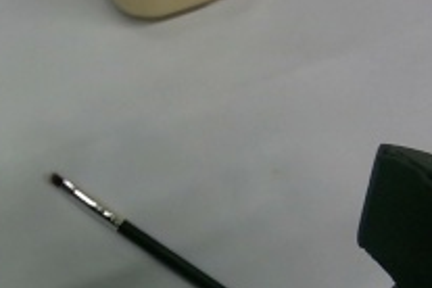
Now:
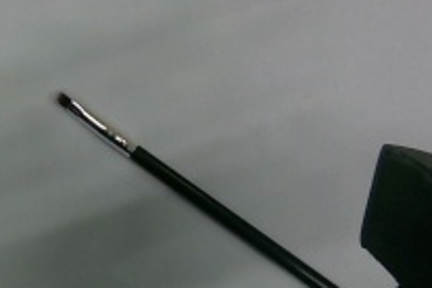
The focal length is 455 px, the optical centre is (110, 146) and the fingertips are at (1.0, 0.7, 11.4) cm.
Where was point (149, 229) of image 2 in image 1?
out of view
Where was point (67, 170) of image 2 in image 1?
[60, 243]
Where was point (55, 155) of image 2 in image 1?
[48, 230]
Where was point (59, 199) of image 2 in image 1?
[52, 271]
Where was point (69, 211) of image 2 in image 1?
[62, 283]
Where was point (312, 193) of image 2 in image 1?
[291, 260]
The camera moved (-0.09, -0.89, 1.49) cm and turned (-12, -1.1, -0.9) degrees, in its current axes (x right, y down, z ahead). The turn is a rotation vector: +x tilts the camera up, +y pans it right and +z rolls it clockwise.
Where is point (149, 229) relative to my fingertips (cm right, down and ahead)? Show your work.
In image 1: out of view, so can't triangulate
Depth ≈ 16.1 cm
Right of the camera = (x − centre x) × depth ÷ focal length = (149 − 110) × 16.1 ÷ 455 = 1.4 cm
Down from the camera = (y − centre y) × depth ÷ focal length = (229 − 146) × 16.1 ÷ 455 = 2.9 cm
Offset = (right, down, depth) − fingertips = (1.4, 2.9, 16.1) − (1.0, 0.7, 11.4) = (0.4, 2.2, 4.7) cm
Would the fingertips close on that exact spot? no
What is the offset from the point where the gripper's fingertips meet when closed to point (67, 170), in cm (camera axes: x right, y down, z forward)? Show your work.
In image 1: (60, 243)
Lens distortion: small
With the camera's turn undone = (60, 243) rotated by (12, 1.1, 0.9) degrees = (69, 145)
Disparity in y = 145 − 170 = -25 px
Pixels from centre = 145 − 146 = -1 px
Depth = (focal length × move down − pixels from centre × move ahead) ÷ disparity = (455 × (-0.89) − (-1) × 1.49) ÷ (-25) = (-404.95 − (-1.49)) ÷ (-25) = -403.46 ÷ (-25) = 16.1 cm
Right of the camera = (x − centre x) × depth ÷ focal length = (67 − 110) × 16.1 ÷ 455 = -1.5 cm
Down from the camera = (y − centre y) × depth ÷ focal length = (170 − 146) × 16.1 ÷ 455 = 0.8 cm
Offset = (right, down, depth) − fingertips = (-1.5, 0.8, 16.1) − (1.0, 0.7, 11.4) = (-2.5, 0.1, 4.7) cm
Would the fingertips close on that exact spot? no
